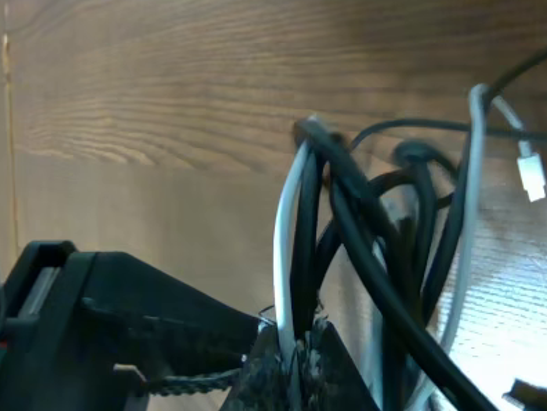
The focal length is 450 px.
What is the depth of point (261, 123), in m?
0.37
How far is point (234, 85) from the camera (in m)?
0.39
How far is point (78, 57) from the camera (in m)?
0.61
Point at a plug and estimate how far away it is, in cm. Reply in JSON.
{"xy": [532, 173], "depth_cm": 23.7}
